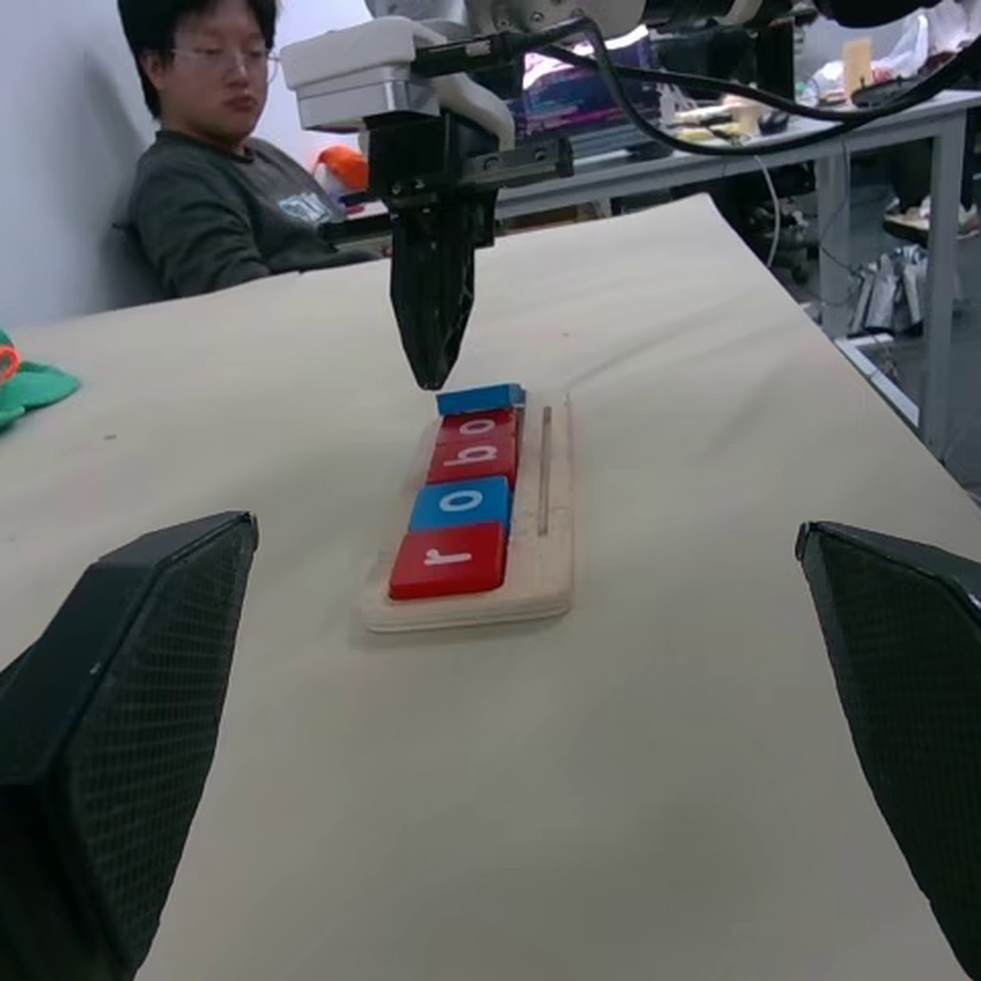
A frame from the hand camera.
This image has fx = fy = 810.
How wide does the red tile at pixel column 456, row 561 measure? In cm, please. 3.1 cm.
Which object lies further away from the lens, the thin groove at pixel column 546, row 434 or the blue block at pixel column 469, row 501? The thin groove.
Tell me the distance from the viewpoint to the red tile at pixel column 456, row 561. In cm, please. 22.1 cm.
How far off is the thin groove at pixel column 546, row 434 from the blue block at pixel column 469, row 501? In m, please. 0.056 m.
